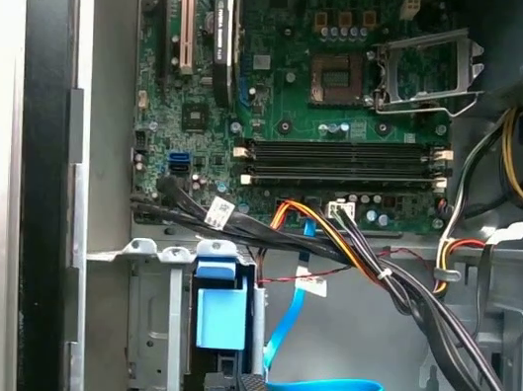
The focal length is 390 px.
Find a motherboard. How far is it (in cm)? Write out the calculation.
Position in the image: (314, 103)
Endpoints: (136, 102), (451, 118)
Size in pixels = sqrt((451 - 136)^2 + (118 - 102)^2) = 315 px
Actual size: about 24.4 cm
Distance from the camera = focal length * actual size / size in pixels = 390 * 24.4 / 315 = 30.2 cm
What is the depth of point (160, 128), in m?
0.314
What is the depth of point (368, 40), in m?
0.300
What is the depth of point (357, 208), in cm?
29.8
